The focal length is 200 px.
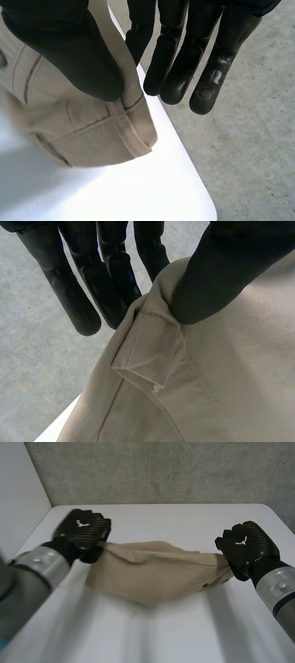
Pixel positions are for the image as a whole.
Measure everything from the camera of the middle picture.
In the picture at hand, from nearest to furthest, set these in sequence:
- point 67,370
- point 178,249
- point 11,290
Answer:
point 11,290, point 67,370, point 178,249

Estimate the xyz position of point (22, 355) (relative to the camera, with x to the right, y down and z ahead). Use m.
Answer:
(-0.383, 0.075, 0.601)

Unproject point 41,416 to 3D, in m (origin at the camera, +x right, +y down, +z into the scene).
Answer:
(-0.338, 0.275, 0.631)

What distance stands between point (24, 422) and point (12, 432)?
0.041 m

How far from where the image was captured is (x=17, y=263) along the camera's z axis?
58.9cm

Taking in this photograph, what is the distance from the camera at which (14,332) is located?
59.0 cm

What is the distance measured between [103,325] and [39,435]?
412mm

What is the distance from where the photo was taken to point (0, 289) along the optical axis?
1.869 feet

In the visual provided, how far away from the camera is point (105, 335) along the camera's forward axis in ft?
2.396

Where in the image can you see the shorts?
[223, 382]

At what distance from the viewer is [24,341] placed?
1.978ft

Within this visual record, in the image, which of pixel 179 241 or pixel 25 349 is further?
pixel 179 241

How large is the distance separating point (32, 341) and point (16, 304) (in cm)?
12.2

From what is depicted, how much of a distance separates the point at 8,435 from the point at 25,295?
1.395ft

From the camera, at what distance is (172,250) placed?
0.872 meters

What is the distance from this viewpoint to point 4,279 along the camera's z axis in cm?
57.4

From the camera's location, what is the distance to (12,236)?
582mm
